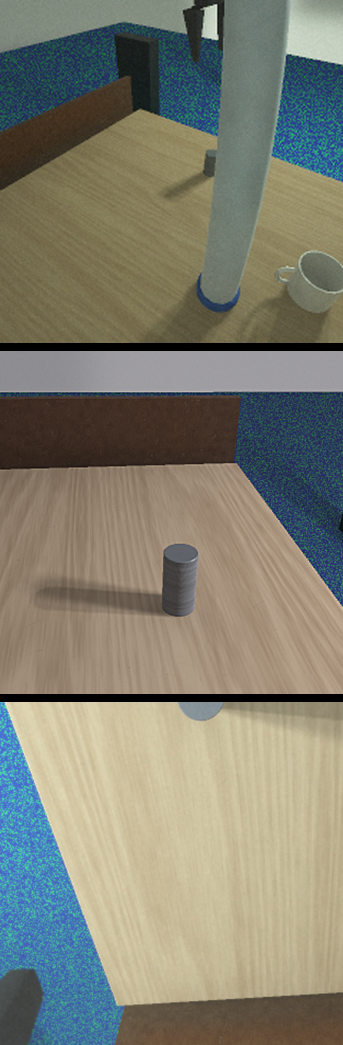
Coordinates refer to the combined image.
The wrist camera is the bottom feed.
How far is point (224, 891) from where the picture was taken?
~20.4 inches
Can you tell if point (253, 845) is more than 42 inches away from the camera? Answer yes or no.
no
Is point (0, 964) nearer to the camera than point (95, 710), or the other way round?
point (95, 710)
